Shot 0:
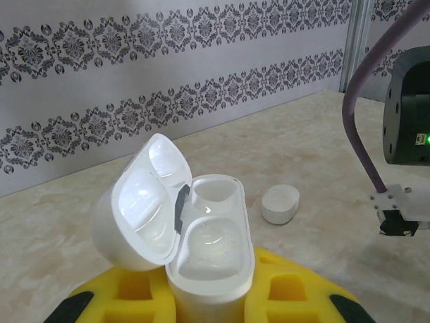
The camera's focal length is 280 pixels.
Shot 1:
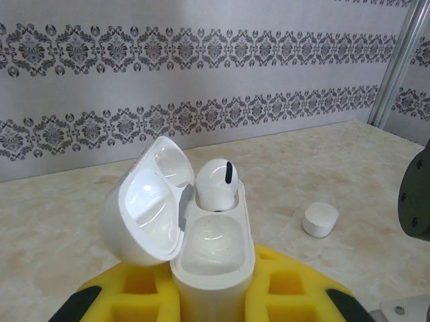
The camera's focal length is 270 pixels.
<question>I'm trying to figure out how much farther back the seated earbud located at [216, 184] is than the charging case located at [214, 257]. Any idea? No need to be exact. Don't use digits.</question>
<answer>Two centimetres</answer>
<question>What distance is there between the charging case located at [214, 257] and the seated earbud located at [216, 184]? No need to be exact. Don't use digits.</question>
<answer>Three centimetres</answer>
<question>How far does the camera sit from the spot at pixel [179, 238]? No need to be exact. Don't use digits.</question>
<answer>Seven centimetres</answer>
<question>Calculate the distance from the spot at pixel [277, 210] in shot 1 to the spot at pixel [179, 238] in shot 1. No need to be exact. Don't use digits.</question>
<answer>Thirty-seven centimetres</answer>
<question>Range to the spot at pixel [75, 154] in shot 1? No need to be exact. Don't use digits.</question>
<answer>Forty-seven centimetres</answer>
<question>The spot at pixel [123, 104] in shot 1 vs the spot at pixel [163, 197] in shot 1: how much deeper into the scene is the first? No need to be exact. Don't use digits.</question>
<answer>Forty centimetres</answer>
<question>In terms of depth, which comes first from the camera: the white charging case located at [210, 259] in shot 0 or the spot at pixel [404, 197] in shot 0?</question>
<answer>The white charging case located at [210, 259] in shot 0</answer>
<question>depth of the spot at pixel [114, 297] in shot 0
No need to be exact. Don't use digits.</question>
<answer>Six centimetres</answer>
